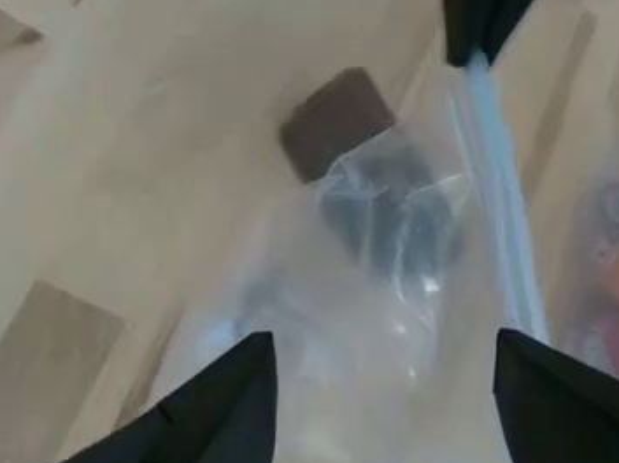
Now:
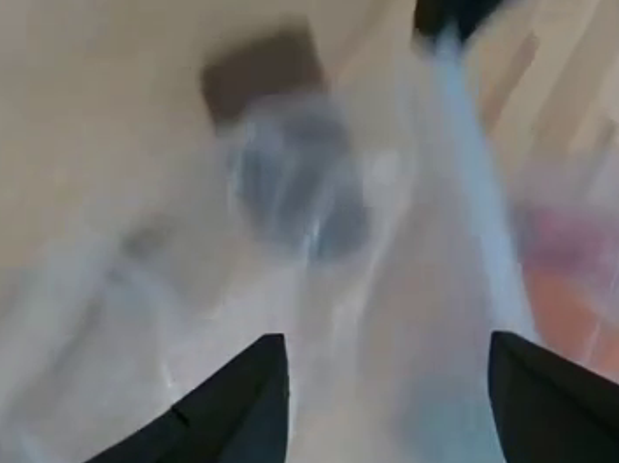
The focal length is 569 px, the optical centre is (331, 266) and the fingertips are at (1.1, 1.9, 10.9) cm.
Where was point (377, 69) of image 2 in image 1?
[431, 91]
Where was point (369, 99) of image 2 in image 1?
[432, 117]
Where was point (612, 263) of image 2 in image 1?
out of view
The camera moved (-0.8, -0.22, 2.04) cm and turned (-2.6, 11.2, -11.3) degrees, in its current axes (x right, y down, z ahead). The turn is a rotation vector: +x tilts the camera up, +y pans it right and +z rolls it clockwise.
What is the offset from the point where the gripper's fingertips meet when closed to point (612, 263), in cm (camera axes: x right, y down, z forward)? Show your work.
Match in image 1: out of view, so can't triangulate
Estimated depth ≈ 32.4 cm
Right of the camera ≈ 16.2 cm
Down from the camera ≈ -0.1 cm
From the fingertips = (right, down, depth) - fingertips = (16.2, -0.1, 32.4) - (1.1, 1.9, 10.9) = (15.1, -2.0, 21.5) cm
Is that point where the fingertips would close? no
